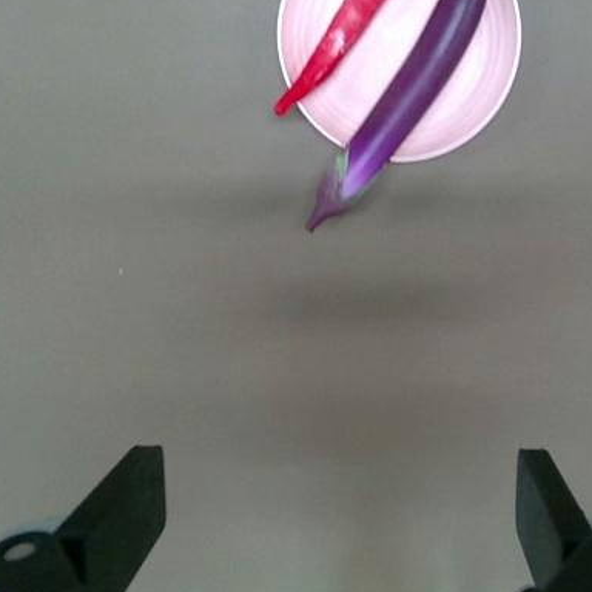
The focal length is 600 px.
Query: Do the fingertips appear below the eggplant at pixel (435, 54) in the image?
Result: yes
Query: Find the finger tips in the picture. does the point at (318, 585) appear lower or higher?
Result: lower
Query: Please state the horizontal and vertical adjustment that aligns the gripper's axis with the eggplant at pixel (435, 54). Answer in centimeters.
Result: 5.3 centimeters right and 17.6 centimeters up
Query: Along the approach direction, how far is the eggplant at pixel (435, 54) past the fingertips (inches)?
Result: 12.7 inches
